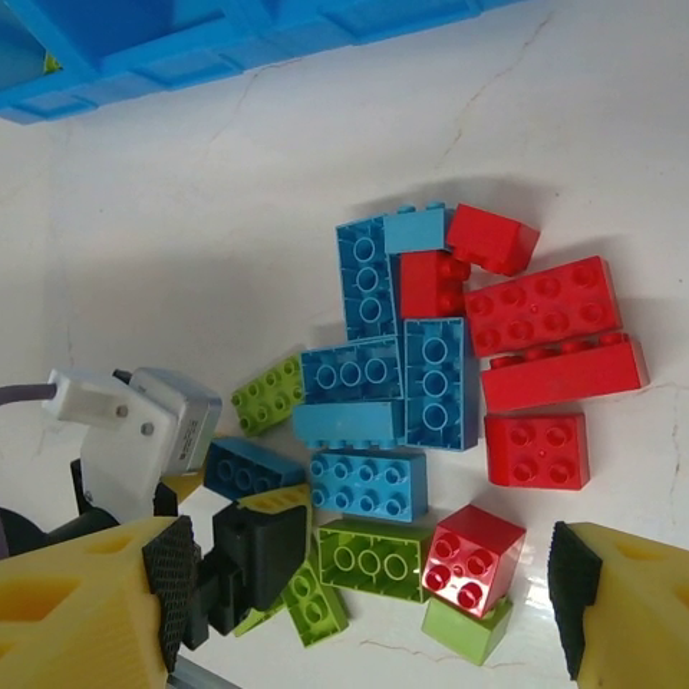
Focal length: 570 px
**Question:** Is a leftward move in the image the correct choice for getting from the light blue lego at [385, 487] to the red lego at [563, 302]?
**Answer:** no

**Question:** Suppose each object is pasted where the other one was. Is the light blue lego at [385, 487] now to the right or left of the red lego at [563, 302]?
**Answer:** right

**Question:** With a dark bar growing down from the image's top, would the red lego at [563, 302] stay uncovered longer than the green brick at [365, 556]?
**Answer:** no

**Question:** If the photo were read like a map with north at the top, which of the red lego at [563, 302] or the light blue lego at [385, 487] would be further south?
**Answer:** the light blue lego

